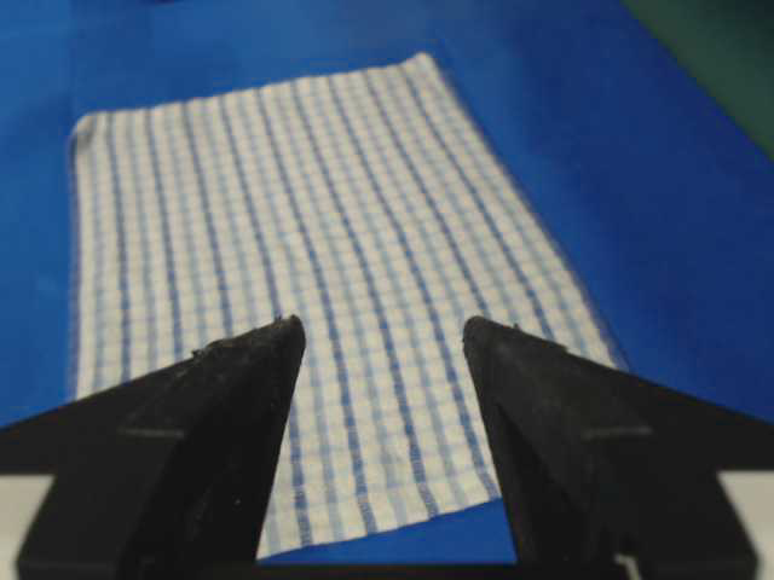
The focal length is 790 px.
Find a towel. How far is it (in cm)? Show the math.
Location: (302, 241)
Opposite edges: (77, 352), (565, 265)
Apparent size = sqrt((565 - 77)^2 + (352 - 265)^2) = 496 px
Real size: about 27.1 cm
Distance from the camera = focal length * real size / apparent size = 790 * 27.1 / 496 = 43.2 cm
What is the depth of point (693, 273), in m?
0.431
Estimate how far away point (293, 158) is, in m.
0.524
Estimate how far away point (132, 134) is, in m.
0.556
